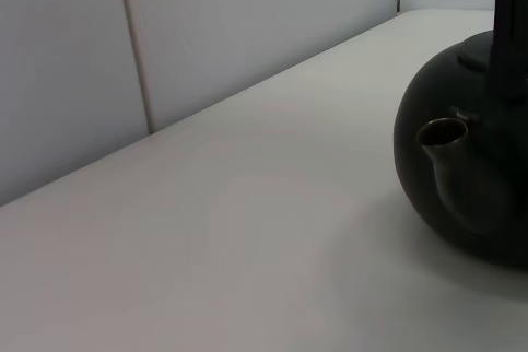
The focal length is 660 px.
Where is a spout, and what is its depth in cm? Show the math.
Position in the image: (474, 191)
Endpoints: (438, 195), (487, 159)
Span in the image = √((487 - 438)² + (195 - 159)²) = 61 px
True span ≈ 2.2 cm
Depth = focal length × true span / span in the image = 660 × 2.2 / 61 = 23.8 cm
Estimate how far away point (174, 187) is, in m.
0.399
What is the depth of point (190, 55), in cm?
51.4
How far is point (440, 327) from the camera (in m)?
0.258
